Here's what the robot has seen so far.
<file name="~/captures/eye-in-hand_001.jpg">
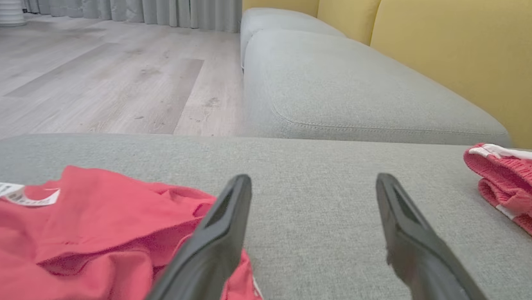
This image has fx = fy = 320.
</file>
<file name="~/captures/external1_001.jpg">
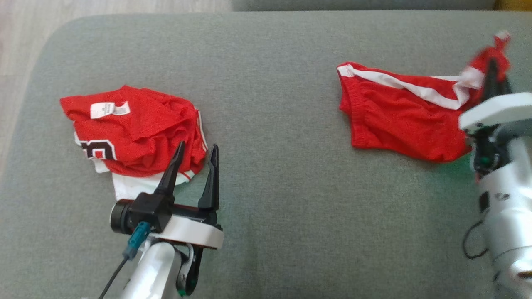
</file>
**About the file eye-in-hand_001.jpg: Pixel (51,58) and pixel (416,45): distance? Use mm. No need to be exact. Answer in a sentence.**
Pixel (416,45) lies at a distance from pixel (51,58) of about 1948 mm.

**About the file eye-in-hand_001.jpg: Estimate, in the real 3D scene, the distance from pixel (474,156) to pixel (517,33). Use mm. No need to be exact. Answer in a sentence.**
The straight-line distance between pixel (474,156) and pixel (517,33) is 630 mm.

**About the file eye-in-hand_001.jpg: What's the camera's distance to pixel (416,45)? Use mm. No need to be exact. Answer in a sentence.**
In camera coordinates, pixel (416,45) has a depth of 1108 mm.

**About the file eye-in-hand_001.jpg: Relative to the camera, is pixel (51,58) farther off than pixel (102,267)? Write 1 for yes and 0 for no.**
1

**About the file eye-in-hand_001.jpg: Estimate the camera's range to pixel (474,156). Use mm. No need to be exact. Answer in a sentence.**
Pixel (474,156) appears at a camera distance of 278 mm.

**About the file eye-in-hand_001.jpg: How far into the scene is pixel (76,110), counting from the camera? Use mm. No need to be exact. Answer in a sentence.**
Pixel (76,110) appears at a camera distance of 1335 mm.

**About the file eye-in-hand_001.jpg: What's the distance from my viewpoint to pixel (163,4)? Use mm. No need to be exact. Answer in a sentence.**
From the lens, pixel (163,4) is about 3268 mm away.

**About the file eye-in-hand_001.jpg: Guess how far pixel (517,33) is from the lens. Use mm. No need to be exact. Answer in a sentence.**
Pixel (517,33) appears at a camera distance of 672 mm.

